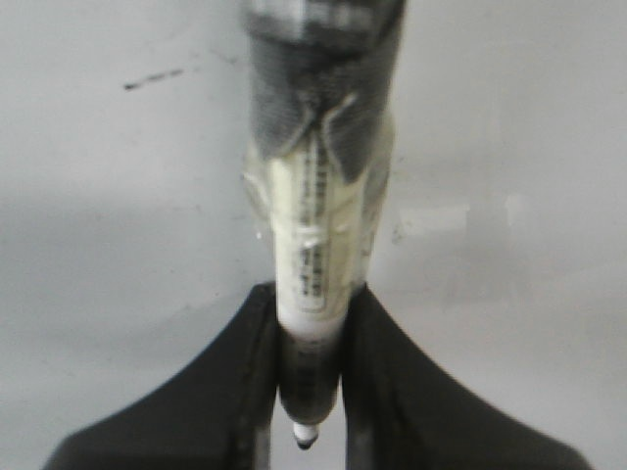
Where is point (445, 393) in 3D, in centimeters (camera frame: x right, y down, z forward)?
(2.0, 2.8, 7.5)

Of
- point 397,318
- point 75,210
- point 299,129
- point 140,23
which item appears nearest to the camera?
point 299,129

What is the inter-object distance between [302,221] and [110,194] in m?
0.053

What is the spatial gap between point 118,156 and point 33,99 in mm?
19

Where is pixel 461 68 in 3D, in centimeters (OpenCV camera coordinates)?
(3.1, -3.0, 10.1)

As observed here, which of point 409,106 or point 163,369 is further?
point 163,369

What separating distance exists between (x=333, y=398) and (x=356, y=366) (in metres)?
0.023

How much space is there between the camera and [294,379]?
107 millimetres

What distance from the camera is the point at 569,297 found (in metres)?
0.149

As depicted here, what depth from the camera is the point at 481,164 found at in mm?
116

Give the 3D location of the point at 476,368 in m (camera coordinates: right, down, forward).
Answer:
(0.055, 0.053, 0.165)

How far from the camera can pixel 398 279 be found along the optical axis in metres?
0.135

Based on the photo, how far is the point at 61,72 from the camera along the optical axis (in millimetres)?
93

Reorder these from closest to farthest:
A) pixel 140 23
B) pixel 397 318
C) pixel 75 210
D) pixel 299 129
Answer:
1. pixel 299 129
2. pixel 140 23
3. pixel 75 210
4. pixel 397 318

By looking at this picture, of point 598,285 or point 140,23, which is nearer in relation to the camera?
point 140,23

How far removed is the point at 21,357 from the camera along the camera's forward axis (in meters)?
0.135

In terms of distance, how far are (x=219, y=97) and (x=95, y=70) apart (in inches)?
0.94

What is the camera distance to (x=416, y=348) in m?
0.089

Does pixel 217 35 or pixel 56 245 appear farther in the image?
pixel 56 245

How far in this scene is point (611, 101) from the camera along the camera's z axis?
111 millimetres

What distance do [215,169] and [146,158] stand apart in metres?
0.015

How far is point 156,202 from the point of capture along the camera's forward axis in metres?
0.113

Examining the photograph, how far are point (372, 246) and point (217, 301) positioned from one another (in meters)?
0.046
